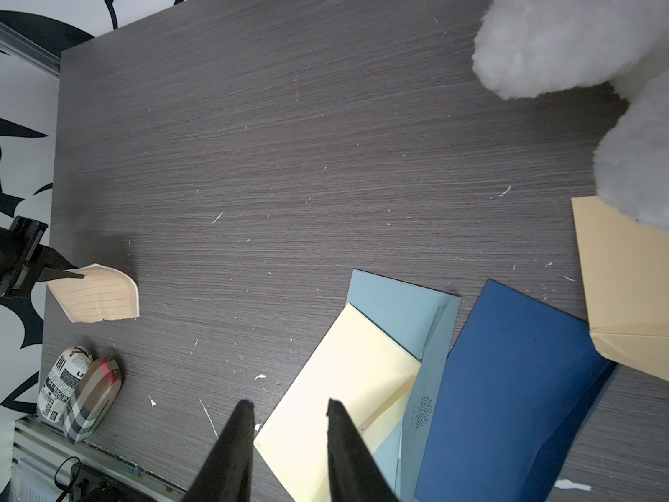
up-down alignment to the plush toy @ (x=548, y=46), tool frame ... 120 millimetres up.
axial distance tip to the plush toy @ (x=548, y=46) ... 168 millimetres.
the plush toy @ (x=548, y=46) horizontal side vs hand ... Right.
